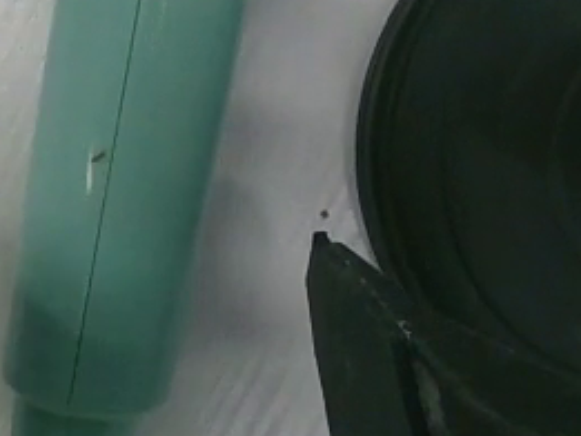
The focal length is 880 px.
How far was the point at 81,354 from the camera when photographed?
14.3cm

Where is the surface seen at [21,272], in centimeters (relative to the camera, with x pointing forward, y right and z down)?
(14.9, -4.7, 1.0)

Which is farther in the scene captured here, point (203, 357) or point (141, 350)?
point (203, 357)

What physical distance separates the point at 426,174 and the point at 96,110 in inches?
2.53

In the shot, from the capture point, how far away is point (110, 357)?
144 mm

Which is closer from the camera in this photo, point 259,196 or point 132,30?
point 132,30

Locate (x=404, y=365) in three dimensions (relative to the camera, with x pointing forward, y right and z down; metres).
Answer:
(0.096, 0.012, 0.015)

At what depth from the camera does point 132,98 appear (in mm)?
137

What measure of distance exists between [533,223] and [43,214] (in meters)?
0.090

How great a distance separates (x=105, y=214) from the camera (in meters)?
0.140

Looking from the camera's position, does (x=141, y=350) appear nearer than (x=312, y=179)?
Yes

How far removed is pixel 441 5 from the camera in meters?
0.165

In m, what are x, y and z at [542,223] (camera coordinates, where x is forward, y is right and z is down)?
(0.170, 0.046, 0.001)

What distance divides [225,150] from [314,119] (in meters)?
0.019

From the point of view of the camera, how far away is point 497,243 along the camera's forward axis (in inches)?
6.70

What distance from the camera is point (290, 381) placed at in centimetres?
18.3

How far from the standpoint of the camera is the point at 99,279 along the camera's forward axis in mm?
142

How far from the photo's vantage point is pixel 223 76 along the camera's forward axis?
0.470ft

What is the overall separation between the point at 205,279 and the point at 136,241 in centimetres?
3.6

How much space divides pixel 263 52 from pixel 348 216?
0.037 metres
